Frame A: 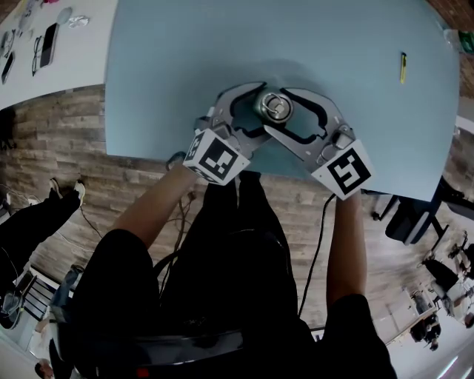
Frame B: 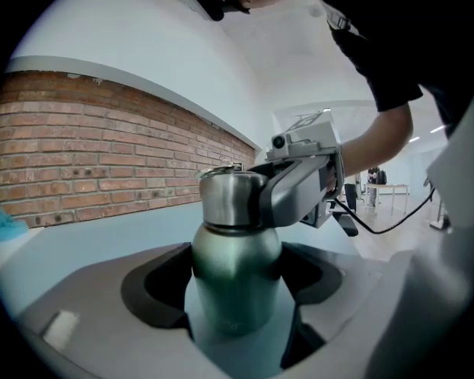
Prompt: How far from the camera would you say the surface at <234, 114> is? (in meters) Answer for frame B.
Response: 0.980

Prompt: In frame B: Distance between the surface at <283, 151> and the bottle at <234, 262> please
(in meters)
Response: 0.147

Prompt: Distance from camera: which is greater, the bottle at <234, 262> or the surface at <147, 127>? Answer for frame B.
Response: surface at <147, 127>

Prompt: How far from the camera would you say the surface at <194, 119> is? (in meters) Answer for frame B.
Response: 0.750

